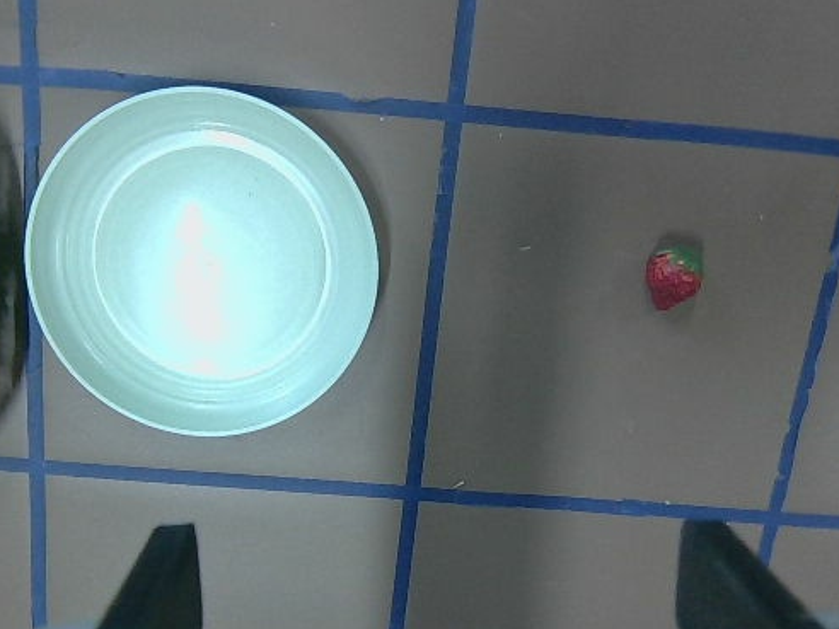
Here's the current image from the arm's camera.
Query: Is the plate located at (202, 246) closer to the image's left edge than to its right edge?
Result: Yes
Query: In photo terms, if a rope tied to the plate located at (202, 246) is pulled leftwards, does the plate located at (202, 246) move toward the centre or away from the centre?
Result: Away from the centre
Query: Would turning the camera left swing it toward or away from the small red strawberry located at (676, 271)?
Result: Away from
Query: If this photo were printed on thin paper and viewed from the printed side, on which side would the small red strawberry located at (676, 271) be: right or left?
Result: Right
